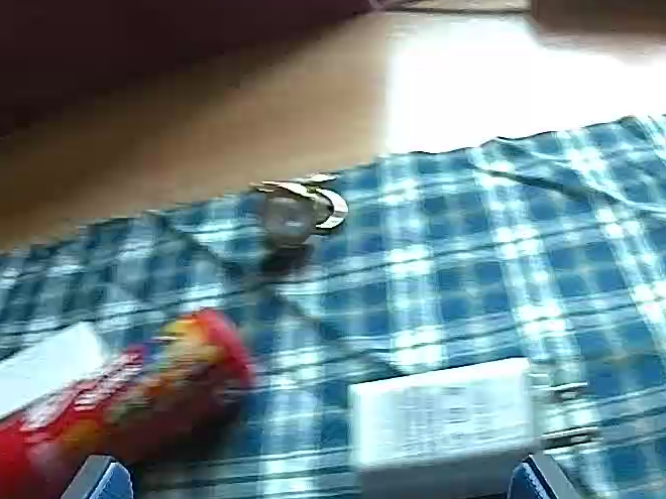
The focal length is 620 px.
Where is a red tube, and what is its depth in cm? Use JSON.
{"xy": [119, 405], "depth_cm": 16.4}
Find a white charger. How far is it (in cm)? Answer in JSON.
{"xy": [443, 425], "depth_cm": 14.0}
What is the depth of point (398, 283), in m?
0.208
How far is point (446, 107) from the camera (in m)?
0.281
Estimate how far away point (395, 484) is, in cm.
14.1
